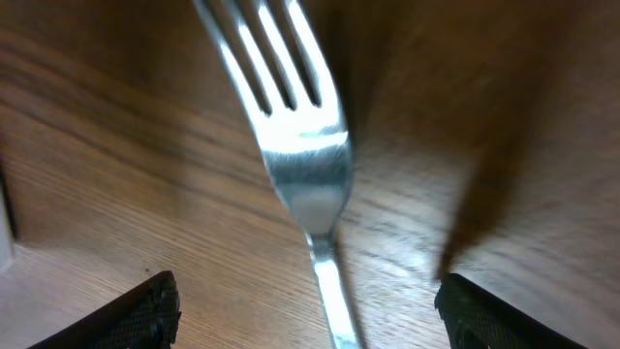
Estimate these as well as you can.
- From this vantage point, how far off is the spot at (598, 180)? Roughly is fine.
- approx. 79 mm
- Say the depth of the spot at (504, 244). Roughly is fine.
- approx. 92 mm
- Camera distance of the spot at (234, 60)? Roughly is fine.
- approx. 85 mm
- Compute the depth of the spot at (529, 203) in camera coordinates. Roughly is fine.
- approx. 85 mm
